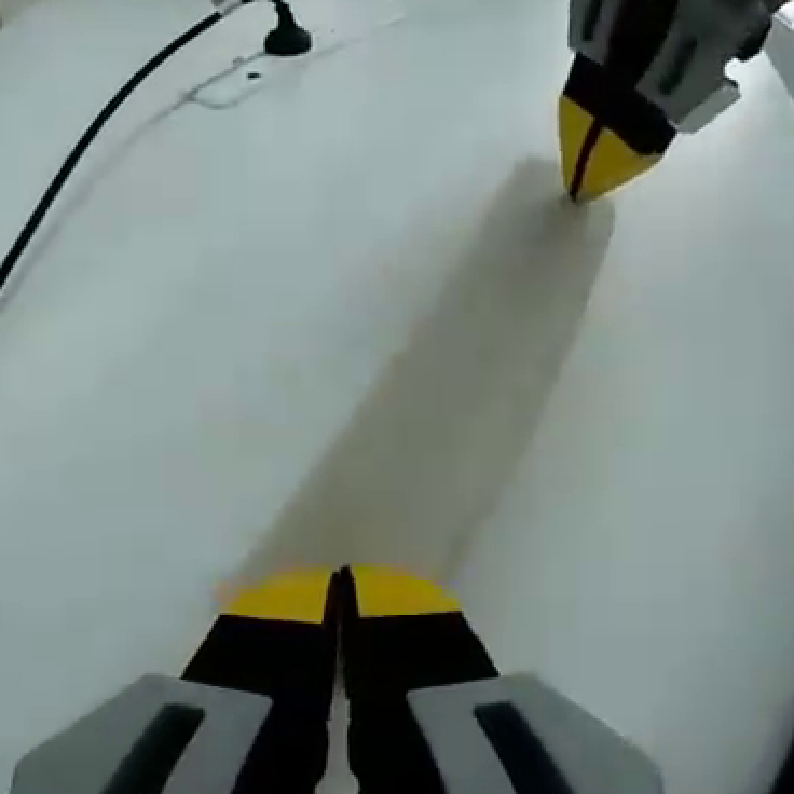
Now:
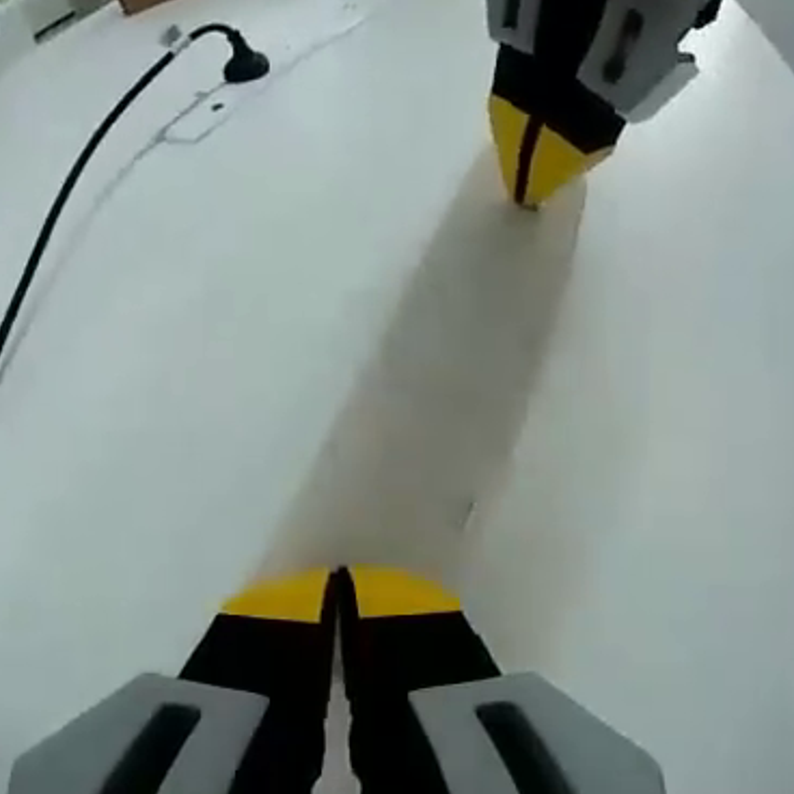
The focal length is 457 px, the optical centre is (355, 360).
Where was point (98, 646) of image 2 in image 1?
[73, 618]
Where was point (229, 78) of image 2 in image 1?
[269, 49]
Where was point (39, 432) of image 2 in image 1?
[31, 384]
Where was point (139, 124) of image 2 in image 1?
[170, 81]
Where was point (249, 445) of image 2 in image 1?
[258, 424]
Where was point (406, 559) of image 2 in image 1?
[410, 559]
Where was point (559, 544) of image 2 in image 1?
[559, 559]
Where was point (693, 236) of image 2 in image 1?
[710, 275]
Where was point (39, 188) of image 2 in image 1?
[58, 131]
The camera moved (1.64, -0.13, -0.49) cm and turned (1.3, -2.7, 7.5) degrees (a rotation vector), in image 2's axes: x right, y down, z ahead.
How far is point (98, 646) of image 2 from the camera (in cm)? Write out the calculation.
Match in image 1: (73, 618)
Lens distortion: too large to triangulate
Depth by eye ≈ 13.5 cm
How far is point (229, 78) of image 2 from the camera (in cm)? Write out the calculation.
Match in image 1: (269, 49)
Lens distortion: too large to triangulate
Depth by eye ≈ 29.8 cm
